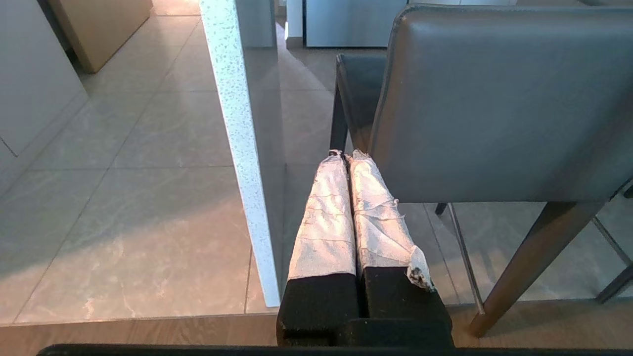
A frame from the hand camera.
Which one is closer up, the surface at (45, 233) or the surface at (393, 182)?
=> the surface at (393, 182)
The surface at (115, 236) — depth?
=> The surface at (115, 236) sits about 40.0 inches away.
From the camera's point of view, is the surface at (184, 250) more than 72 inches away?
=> No
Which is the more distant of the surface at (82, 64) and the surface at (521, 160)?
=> I think the surface at (82, 64).
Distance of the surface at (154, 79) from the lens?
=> It's roughly 68.4 inches from the lens.
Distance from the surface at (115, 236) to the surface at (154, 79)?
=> Best guess: 41.8 inches.
